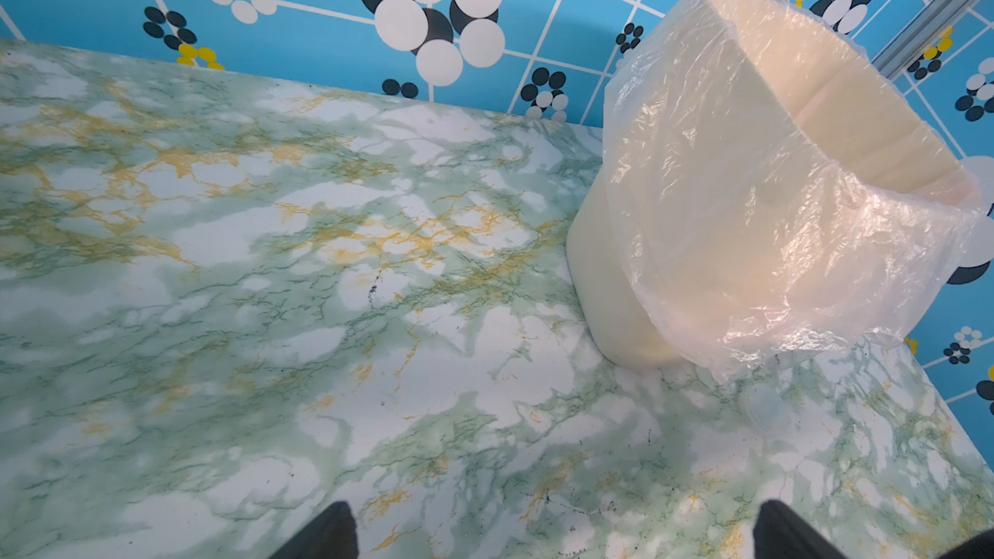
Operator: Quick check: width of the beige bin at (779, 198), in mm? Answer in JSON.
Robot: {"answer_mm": 257}
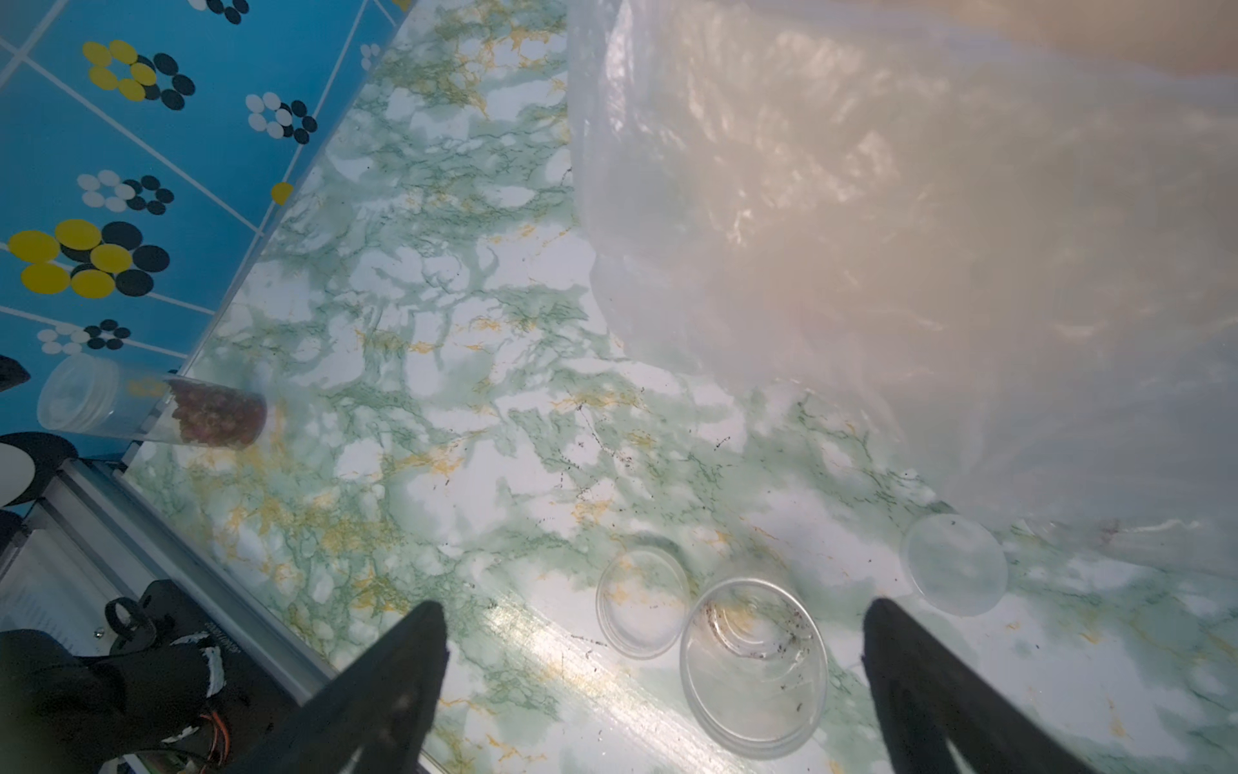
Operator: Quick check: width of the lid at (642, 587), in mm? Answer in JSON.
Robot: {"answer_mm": 66}
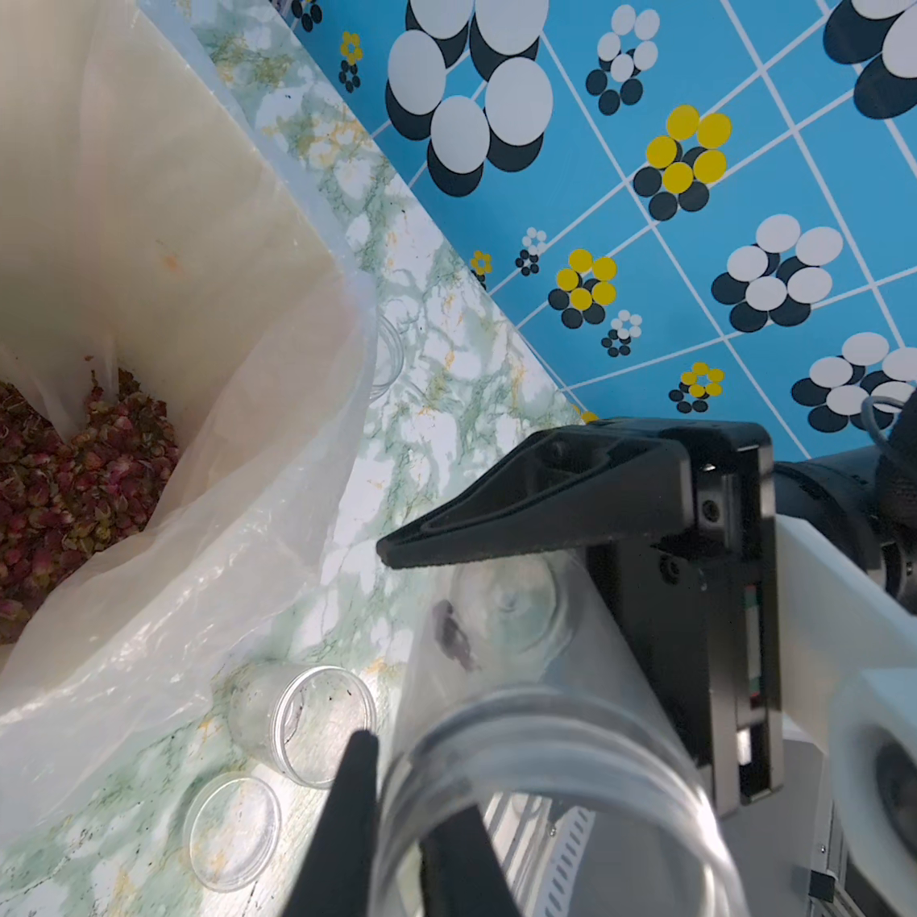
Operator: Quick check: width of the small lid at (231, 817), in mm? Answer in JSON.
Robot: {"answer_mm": 67}
